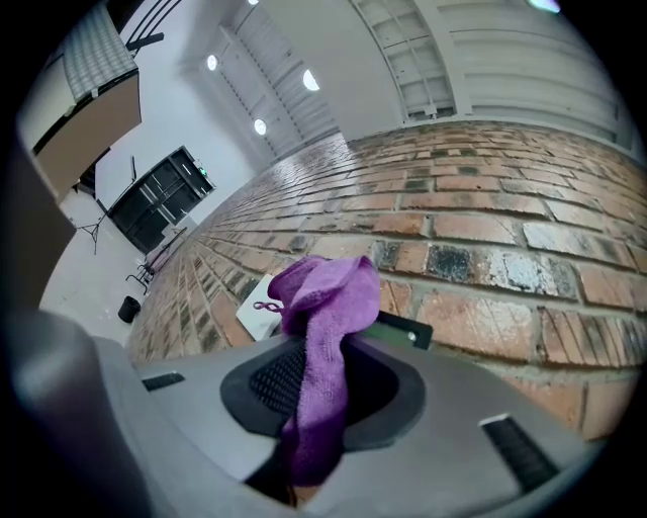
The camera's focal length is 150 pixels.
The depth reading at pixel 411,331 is 0.10 m.
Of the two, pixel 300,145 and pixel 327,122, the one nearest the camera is pixel 327,122.
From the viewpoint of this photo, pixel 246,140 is 4.43 m away.
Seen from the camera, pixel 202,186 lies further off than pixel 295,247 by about 3.67 m.
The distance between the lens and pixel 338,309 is 0.09 m.
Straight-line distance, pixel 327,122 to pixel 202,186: 4.34 m.
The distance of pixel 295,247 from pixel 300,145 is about 5.23 m.
